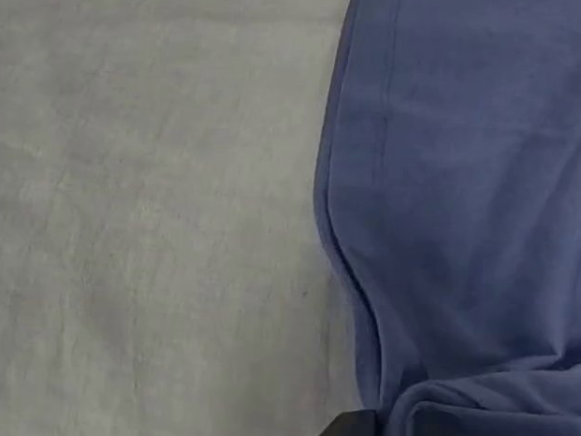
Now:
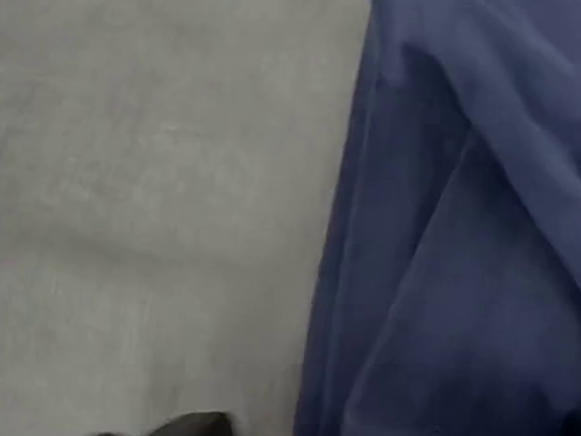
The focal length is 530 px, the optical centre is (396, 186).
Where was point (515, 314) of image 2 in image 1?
[444, 35]
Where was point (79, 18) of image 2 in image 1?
out of view
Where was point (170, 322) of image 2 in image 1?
[273, 37]
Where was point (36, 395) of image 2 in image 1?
[189, 70]
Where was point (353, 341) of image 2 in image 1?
[367, 39]
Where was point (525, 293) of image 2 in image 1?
[449, 30]
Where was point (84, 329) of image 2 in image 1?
[223, 43]
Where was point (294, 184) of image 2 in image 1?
out of view
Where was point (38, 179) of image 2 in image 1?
out of view
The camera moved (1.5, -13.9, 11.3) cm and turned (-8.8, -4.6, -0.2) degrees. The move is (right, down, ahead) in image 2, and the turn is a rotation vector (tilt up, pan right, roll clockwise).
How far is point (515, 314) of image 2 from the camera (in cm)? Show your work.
Same point in image 1: (444, 35)
Lens distortion: small
Without the rotation = (444, 35) rotated by (8.8, 4.6, 0.2) degrees = (492, -60)
Shift in y = -60 − 314 = -374 px
Pixels from centre = -60 − 186 = -246 px
Depth = (focal length × move down − pixels from centre × move ahead) / shift = (530 × (-13.9) − (-246) × 11.3) / (-374) = (-7367 − (-2779.8)) / (-374) = -4587.2 / (-374) = 12.3 cm
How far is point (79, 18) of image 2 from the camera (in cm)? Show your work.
Same point in image 1: out of view, so can't triangulate
Estimated depth ≈ 16.2 cm
